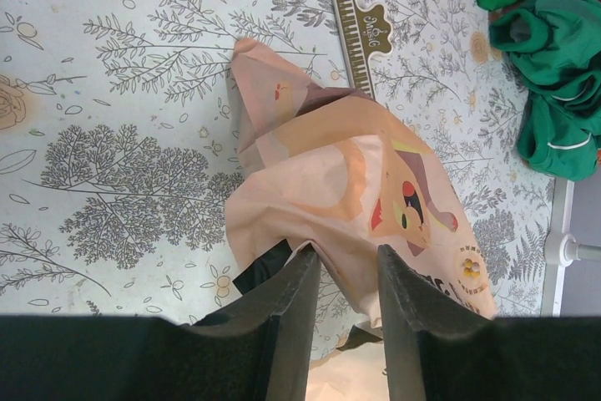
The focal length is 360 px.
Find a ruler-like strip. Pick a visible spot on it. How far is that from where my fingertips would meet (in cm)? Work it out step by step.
Where the fingertips would meet: at (349, 249), depth: about 14.9 cm
Ruler-like strip: at (364, 25), depth: about 31.4 cm
Forward = object depth - fingertip depth = 31.4 - 14.9 = 16.5 cm
Right of the fingertips: about 1.0 cm
Down from the fingertips: about -17.6 cm
Distance = sqrt(forward^2 + right^2 + down^2) = sqrt(16.5^2 + 1.0^2 + (-17.6)^2) = 24.1 cm
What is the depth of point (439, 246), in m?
0.264
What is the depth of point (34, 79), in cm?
19.5
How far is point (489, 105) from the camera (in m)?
0.468
